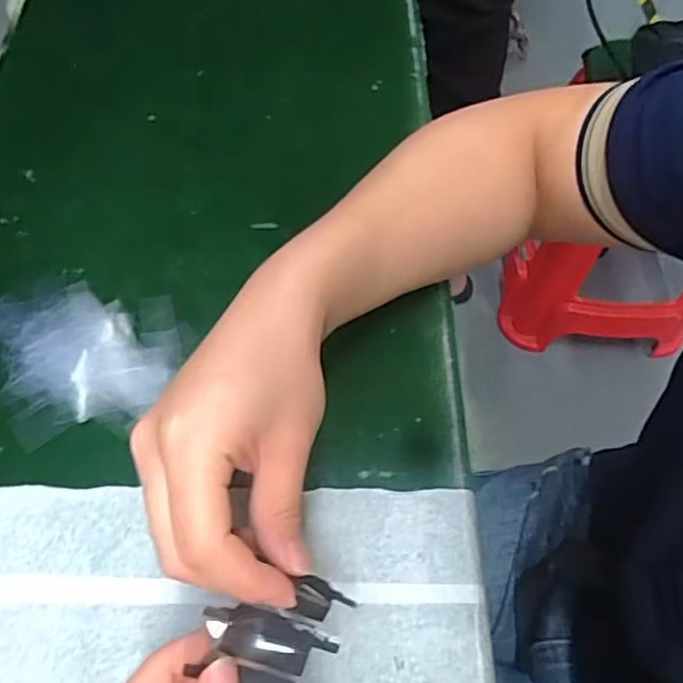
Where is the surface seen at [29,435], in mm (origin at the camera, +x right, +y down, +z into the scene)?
(-150, 46, 302)

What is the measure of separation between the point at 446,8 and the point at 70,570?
0.688m

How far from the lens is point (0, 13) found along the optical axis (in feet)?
1.472

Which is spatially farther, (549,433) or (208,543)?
(549,433)

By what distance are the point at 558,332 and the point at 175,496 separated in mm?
1063

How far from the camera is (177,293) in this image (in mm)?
349

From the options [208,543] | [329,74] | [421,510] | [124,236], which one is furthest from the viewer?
[329,74]

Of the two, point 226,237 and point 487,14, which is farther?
point 487,14

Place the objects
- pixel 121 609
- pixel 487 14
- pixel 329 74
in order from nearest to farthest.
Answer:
pixel 121 609, pixel 329 74, pixel 487 14

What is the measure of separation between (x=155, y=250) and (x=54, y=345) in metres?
0.078

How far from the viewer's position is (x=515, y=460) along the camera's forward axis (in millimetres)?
1145

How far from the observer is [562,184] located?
34.4cm

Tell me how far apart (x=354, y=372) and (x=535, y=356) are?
929 mm

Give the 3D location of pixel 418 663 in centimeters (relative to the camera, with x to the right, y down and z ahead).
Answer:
(3.2, 13.3, 25.5)

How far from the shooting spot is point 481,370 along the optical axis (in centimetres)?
118.1

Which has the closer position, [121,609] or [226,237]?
[121,609]

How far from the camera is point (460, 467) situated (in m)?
0.301

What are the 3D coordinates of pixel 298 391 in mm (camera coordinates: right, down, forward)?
(-16, 19, 234)

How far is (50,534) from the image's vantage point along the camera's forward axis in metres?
0.278

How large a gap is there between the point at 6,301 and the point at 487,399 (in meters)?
0.960

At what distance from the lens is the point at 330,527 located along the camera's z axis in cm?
28.5

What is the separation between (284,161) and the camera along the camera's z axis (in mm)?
410

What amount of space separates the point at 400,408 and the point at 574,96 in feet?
0.637
